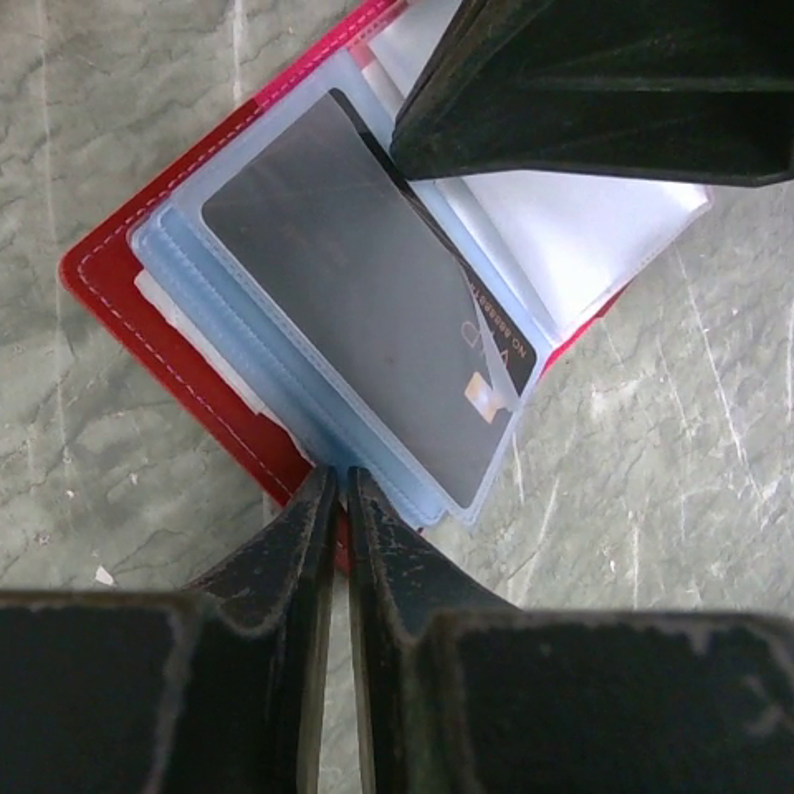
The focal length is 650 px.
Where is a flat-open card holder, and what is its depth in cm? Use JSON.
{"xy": [341, 313], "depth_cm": 14.0}
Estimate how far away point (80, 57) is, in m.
0.127
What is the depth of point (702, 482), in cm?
22.6
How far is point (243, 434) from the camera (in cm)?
14.1
